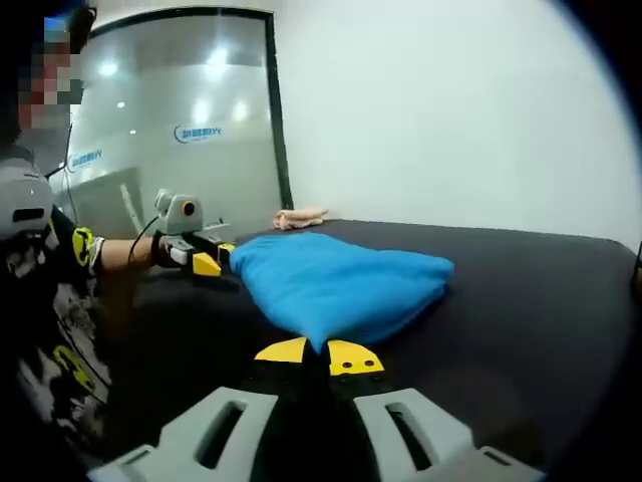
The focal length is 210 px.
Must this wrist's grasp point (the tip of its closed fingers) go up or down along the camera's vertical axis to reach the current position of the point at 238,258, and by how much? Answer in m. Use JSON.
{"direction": "up", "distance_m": 0.032}

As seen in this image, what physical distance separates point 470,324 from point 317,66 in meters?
1.037

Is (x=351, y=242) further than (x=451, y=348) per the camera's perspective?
Yes

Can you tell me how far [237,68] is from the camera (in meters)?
0.860

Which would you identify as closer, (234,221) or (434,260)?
(434,260)

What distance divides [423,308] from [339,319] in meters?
0.097

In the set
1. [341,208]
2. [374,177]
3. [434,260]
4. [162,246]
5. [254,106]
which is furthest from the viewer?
[254,106]

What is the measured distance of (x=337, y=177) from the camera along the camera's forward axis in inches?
32.14

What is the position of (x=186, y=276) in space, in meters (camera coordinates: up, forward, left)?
(-0.072, 0.352, 0.263)

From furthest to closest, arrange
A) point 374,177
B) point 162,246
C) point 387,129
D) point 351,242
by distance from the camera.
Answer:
point 374,177, point 387,129, point 351,242, point 162,246

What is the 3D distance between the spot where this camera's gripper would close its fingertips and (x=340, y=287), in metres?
0.029

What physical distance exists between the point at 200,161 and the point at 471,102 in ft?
3.601

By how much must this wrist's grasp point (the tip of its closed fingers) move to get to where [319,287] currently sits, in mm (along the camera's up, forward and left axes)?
(21, 22, 11)

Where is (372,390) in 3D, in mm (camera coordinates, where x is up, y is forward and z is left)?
(-54, 60, -19)

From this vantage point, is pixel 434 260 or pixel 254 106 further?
pixel 254 106

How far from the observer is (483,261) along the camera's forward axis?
0.770ft

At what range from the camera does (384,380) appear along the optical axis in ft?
0.216

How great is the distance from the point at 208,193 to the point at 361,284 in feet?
3.272

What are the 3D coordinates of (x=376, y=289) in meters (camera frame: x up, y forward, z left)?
(-0.035, 0.143, -0.040)

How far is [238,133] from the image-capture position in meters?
0.956

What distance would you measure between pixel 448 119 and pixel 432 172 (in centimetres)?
15.7

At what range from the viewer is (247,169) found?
102.1 cm

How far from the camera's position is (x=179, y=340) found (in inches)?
6.04

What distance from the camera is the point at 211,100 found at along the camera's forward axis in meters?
0.828

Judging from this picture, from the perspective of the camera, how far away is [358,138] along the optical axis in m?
0.677

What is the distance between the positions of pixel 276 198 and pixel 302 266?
1029 mm

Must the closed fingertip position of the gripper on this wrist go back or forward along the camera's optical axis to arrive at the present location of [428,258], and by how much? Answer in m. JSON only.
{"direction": "forward", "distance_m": 0.055}
